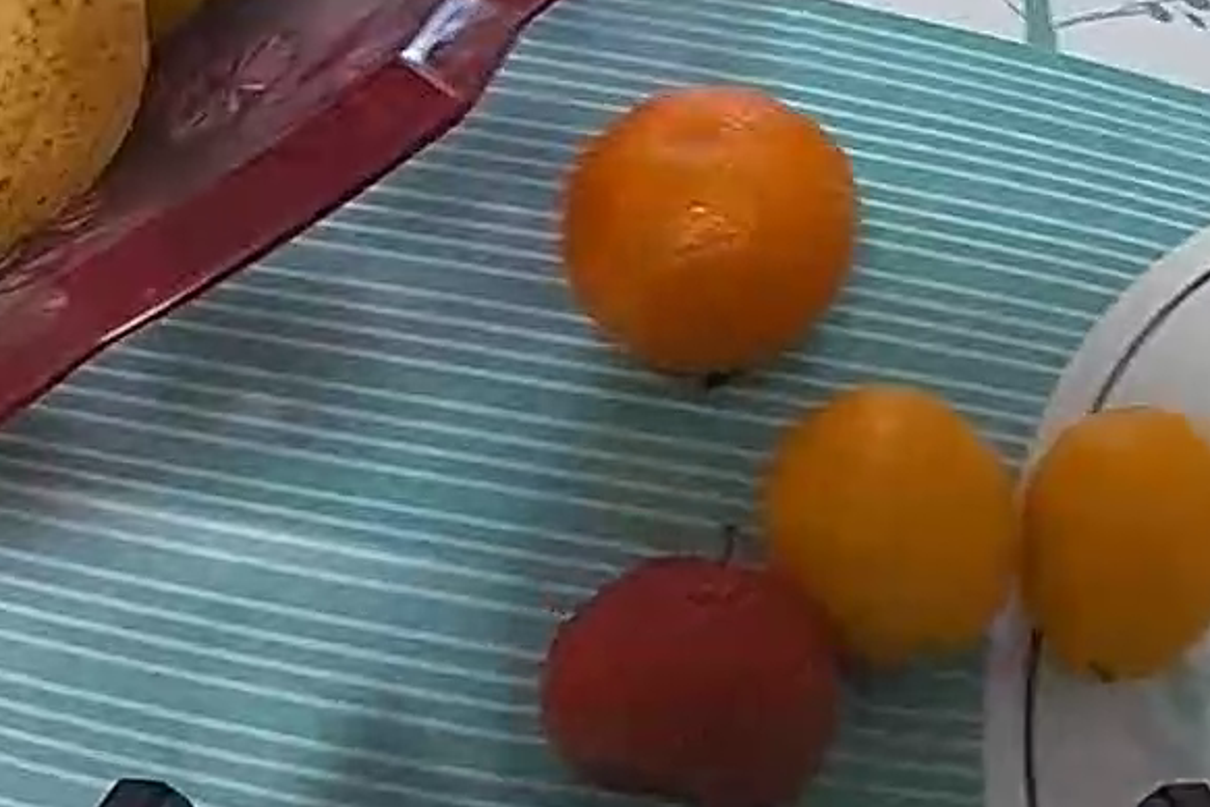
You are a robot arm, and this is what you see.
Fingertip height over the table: 3 cm
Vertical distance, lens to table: 16 cm
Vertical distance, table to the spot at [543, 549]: 0 cm
